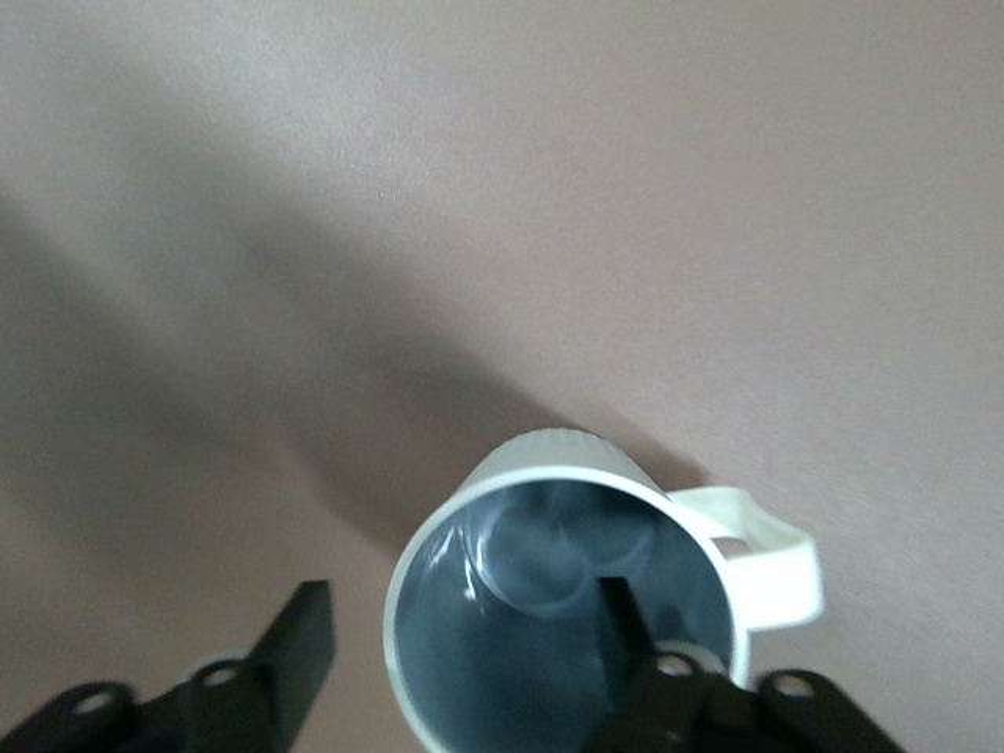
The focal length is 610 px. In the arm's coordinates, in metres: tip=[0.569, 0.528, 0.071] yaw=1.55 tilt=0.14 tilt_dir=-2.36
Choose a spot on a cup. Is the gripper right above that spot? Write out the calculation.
Cup: pixel (493, 596)
Going straight down, the gripper lands at: (488, 545)
Error right in the picture ~ 0.001 m
Error up in the picture ~ -0.017 m
Picture right, in the arm's axes = (cos(yaw), sin(yaw)) = (cos(1.55), sin(1.55)) = (0.021, 1.000)
Picture up, in the arm's axes = (-sin(yaw), cos(yaw)) = (-1.000, 0.021)
Move = error right * picture right + error up * picture up = 0.001 * (0.021, 1.000) + (-0.017) * (-1.000, 0.021) = (0.017, 0.001) m
Goal = tip + move = (0.569, 0.528) + (0.017, 0.001) = (0.586, 0.529) m
Length of the move = sqrt(0.017**2 + 0.001**2) = 0.017 m
Lined up (within 0.02 m)? 0.017 < 0.02, so yes
